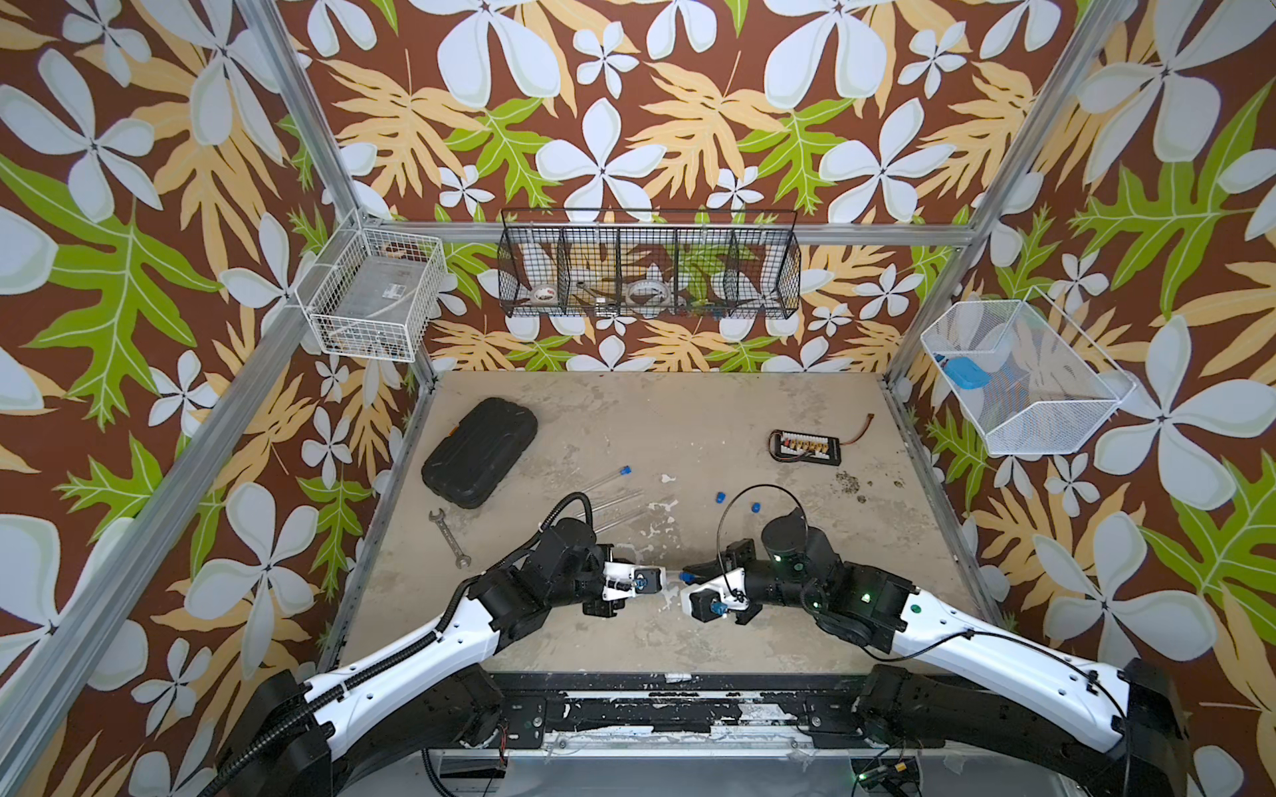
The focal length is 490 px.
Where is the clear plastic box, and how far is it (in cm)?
(384, 289), 87.5 cm
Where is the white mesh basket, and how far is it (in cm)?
(997, 358), 89.9 cm
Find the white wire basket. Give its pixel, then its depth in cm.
(375, 295), 87.3 cm
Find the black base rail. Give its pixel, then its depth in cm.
(784, 711), 76.8 cm
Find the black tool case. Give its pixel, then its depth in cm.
(480, 452), 100.5 cm
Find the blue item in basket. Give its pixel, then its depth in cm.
(968, 375), 86.8 cm
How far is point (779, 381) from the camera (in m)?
1.229
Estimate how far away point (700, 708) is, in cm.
77.4
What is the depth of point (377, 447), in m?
1.043
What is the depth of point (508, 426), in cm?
105.2
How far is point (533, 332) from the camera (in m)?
1.171
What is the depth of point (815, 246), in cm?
99.0
